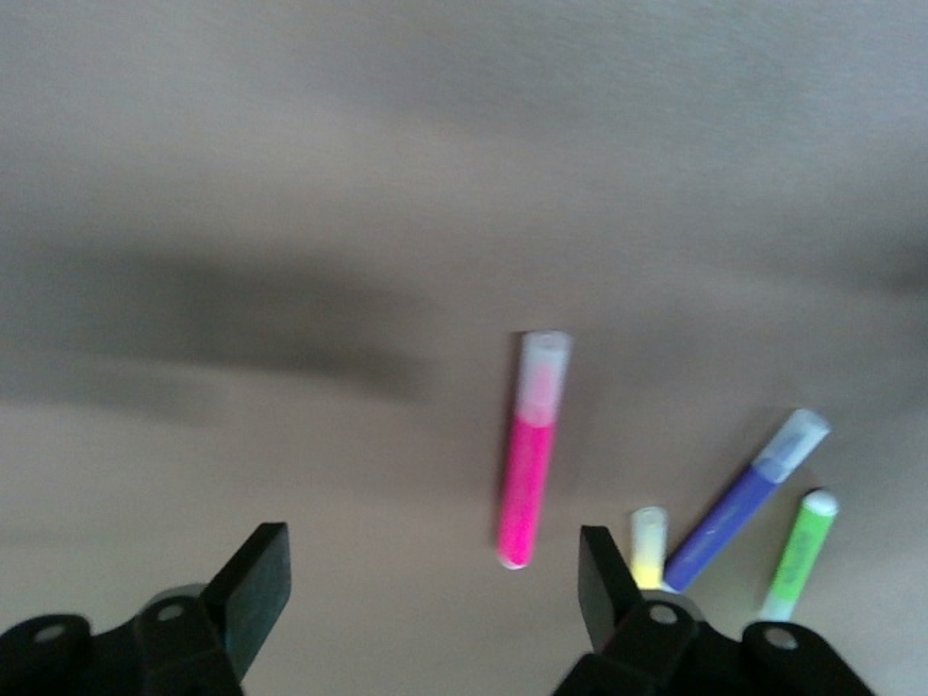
<question>Pick the item nearer the photo's right edge: the blue marker @ x=804, y=428 or the pink marker @ x=545, y=348?</question>
<answer>the blue marker</answer>
<question>If a marble started at the blue marker @ x=804, y=428 and rolled straight toward the left edge of the photo, would it cross the photo's centre line?</question>
<answer>yes</answer>
